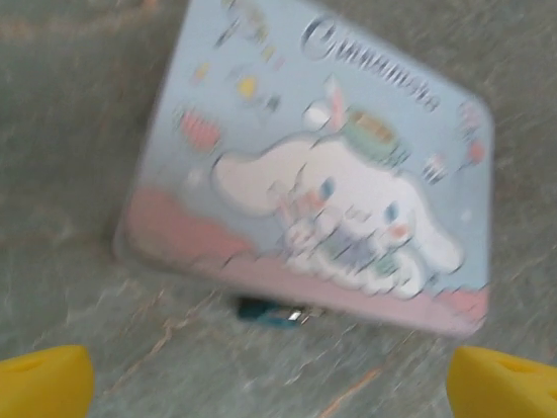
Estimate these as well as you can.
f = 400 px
Prompt: Distance of the padlock seen at <271, 313> from the lens (millimetres)?
Response: 204 millimetres

Prompt: point <407, 225> further from lens than the tin seen at <249, 145>
Response: yes

Prompt: In terms of distance to the camera, which is greater: point <332, 182> or point <338, 340>?
Response: point <338, 340>

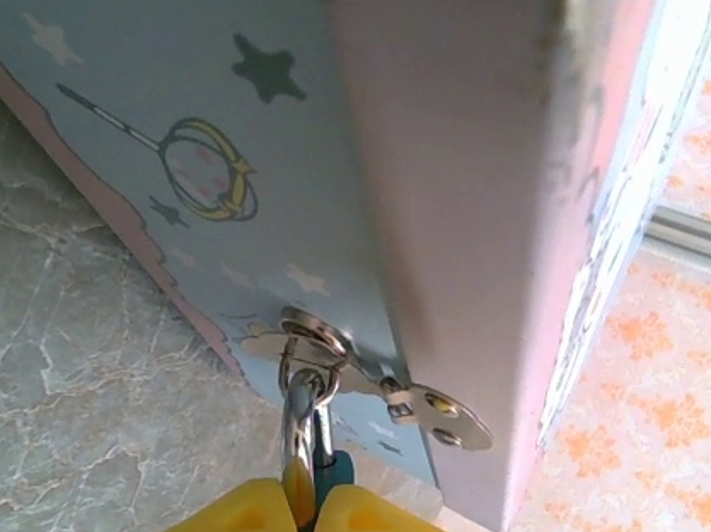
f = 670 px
Prompt: Distance of the shiny silver hasp seen at <433, 411> from the lens (millimetres)?
Response: 99 millimetres

Prompt: point <157, 328> further from lens than point <34, 106>
Response: yes

Prompt: In terms of distance to the camera, which is greater: point <14, 275> or point <706, 418>?
Response: point <706, 418>

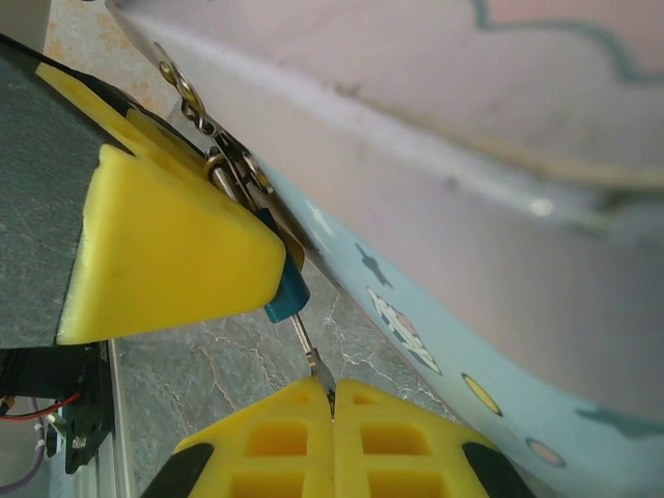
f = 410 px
Prompt: Distance of point <1, 288> from the lens (millimetres)?
Response: 68 millimetres

Prompt: In terms of distance to the camera, which is greater: the small teal padlock seen at <286, 296> or point <222, 115>?
Response: the small teal padlock seen at <286, 296>

